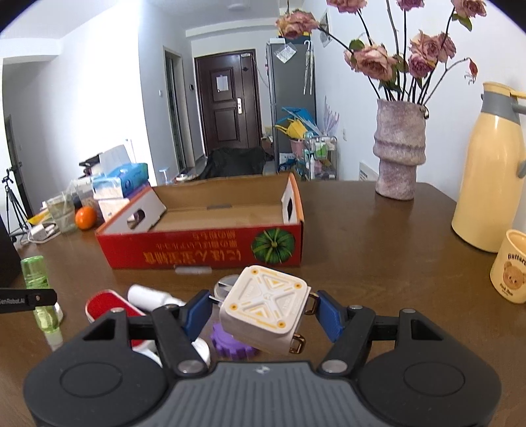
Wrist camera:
Query: Out of the small white case seen at (x=262, y=310) and the rough pinkish vase, which is the smaller object in actual size?
Result: small white case
Query: Taking the rough pinkish vase as the fixed target, in which direction, right or left, must the small white case seen at (x=262, y=310) travel within the frame?
Result: right
Query: Which direction, right or left, would a robot push the rough pinkish vase to get it to the red cardboard box seen at (x=252, y=227)?
Result: left
Query: Against the small white case seen at (x=262, y=310), is the red cardboard box seen at (x=252, y=227) down or up in the picture?
Result: up
Query: To be at the rough pinkish vase, must the small white case seen at (x=262, y=310) go farther from the camera or closer to it?
Result: farther
Query: In the image, should the red cardboard box seen at (x=252, y=227) move up or down to reach the rough pinkish vase?
Result: up
Query: Judging by depth from the camera, is the red cardboard box seen at (x=252, y=227) closer or farther than the rough pinkish vase?
Result: closer
